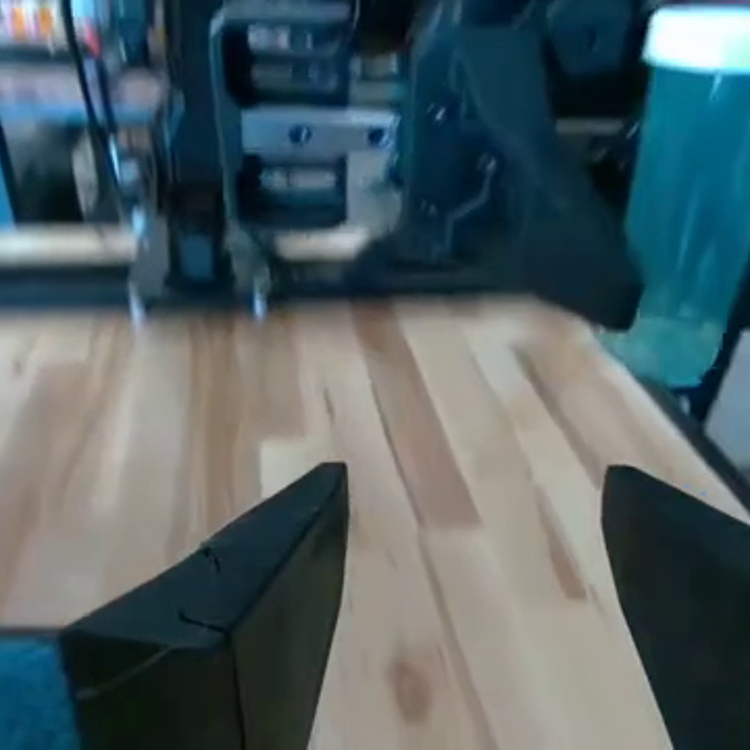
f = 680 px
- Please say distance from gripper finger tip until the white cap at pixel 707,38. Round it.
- 3 in
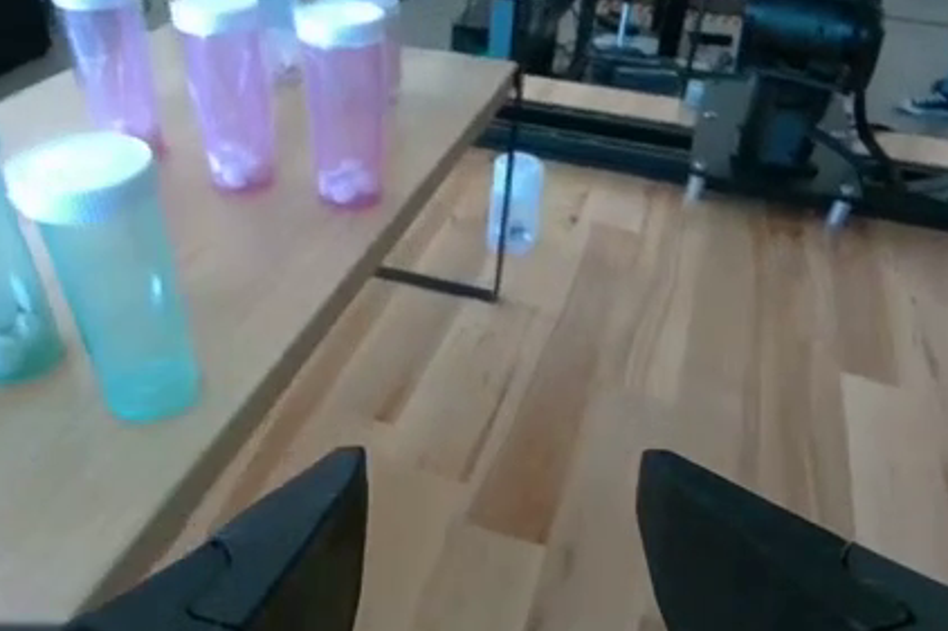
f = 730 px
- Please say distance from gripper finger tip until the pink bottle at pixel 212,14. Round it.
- 7 in
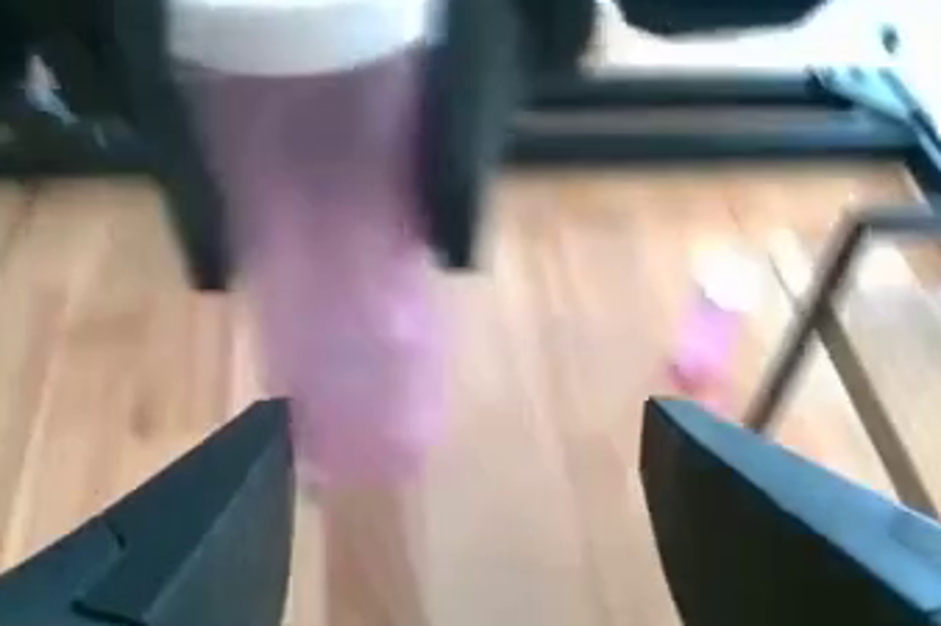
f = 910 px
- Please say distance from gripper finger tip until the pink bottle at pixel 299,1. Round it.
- 2 in
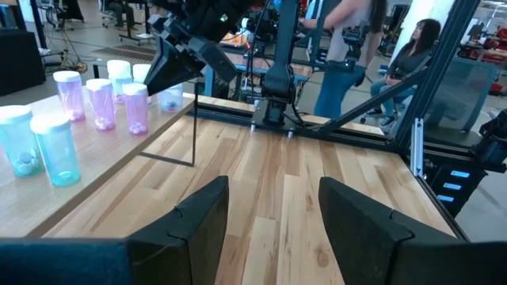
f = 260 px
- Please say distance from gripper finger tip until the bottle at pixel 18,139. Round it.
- 10 in
